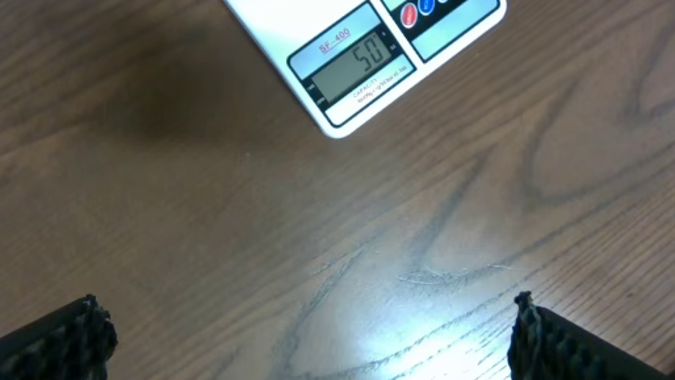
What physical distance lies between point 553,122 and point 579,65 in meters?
0.05

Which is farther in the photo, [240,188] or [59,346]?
[240,188]

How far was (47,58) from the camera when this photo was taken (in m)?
0.27

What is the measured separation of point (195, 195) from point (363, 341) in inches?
5.83

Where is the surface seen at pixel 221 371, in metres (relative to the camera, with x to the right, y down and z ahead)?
(-0.077, 0.119, 0.278)

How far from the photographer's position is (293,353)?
11.14 inches

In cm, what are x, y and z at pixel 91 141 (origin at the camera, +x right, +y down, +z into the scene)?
(-16.4, -3.2, 27.4)

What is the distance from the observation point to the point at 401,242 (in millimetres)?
291

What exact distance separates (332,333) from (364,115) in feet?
0.48

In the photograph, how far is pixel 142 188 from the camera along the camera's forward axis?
0.28 meters

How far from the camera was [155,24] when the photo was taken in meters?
0.28

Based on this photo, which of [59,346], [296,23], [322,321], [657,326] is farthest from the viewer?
[657,326]

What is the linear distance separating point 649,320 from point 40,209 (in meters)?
0.42

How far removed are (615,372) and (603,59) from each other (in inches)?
11.98

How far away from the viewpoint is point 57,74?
0.27 m

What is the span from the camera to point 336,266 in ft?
0.94

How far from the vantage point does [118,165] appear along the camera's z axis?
0.902 ft

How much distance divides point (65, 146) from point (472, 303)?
29.2 centimetres

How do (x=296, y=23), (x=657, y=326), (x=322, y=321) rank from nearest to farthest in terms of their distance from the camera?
(x=296, y=23) → (x=322, y=321) → (x=657, y=326)

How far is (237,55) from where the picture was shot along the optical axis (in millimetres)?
284

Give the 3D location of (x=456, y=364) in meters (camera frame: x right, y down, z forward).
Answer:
(0.079, 0.117, 0.293)

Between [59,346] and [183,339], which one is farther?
[183,339]

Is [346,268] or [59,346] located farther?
[346,268]
